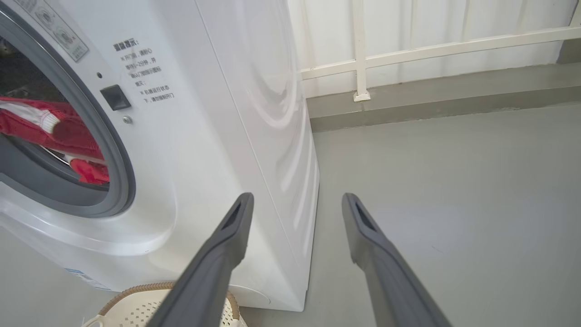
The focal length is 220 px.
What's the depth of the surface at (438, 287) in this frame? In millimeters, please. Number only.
422
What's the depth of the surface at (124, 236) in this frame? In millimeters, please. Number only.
380
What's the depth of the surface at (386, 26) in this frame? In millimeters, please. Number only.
885
